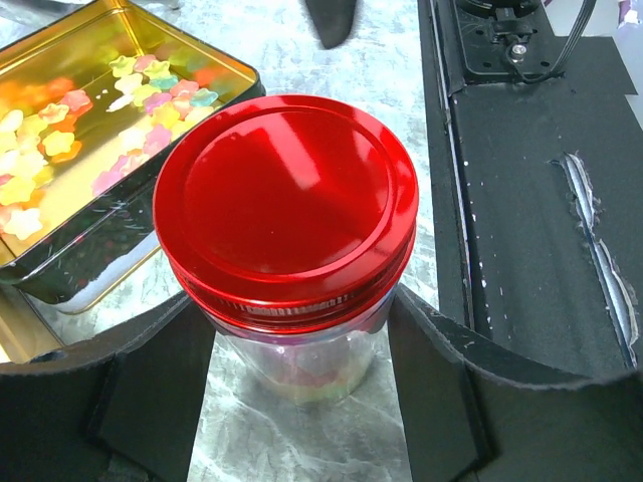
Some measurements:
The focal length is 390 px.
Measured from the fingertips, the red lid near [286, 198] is 6.6 cm away.
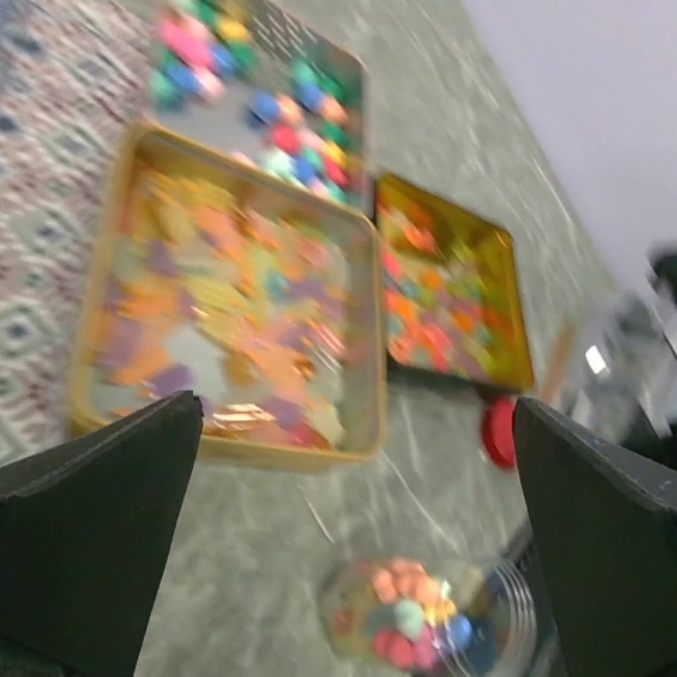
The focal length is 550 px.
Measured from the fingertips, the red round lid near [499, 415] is 37.2 cm away.
